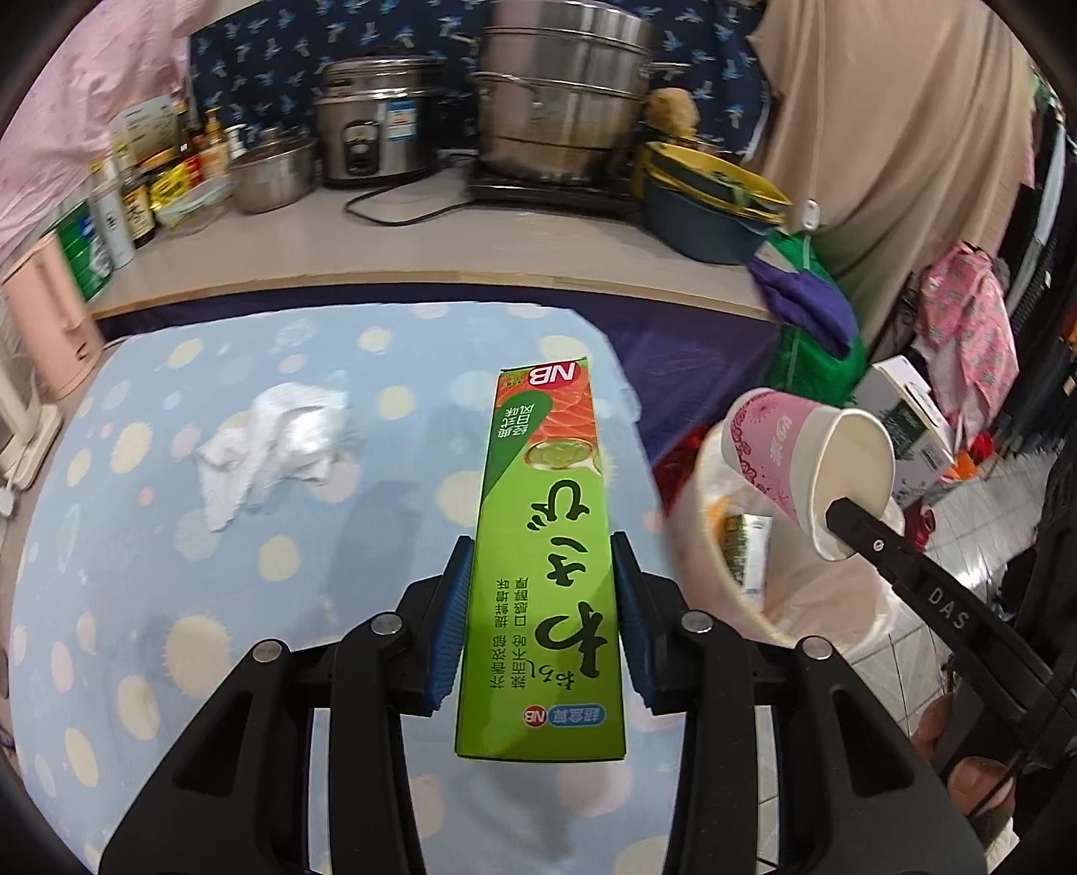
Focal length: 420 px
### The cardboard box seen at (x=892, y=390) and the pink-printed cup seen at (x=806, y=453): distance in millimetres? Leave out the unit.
756

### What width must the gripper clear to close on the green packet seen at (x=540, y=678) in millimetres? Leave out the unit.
37

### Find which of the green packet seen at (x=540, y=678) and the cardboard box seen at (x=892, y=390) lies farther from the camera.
cardboard box

